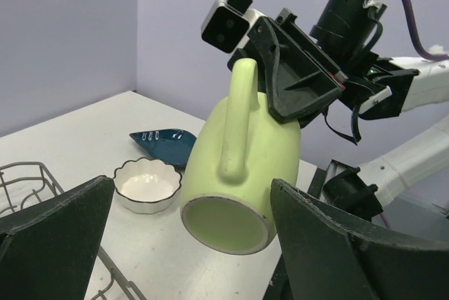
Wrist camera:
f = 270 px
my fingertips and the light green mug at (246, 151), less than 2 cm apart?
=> no
